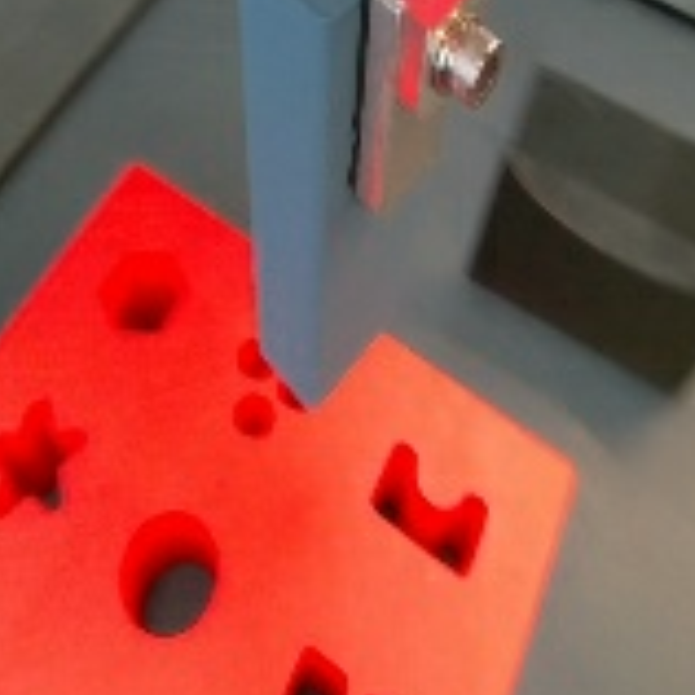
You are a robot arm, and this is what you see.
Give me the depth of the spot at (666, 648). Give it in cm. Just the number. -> 31.7
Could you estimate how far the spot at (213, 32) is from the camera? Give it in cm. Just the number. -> 43.5
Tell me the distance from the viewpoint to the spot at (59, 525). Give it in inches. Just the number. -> 10.2
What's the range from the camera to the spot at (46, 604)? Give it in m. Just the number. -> 0.248
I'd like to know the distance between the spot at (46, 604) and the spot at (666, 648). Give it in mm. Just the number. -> 258
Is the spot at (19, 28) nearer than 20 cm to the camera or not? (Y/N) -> N
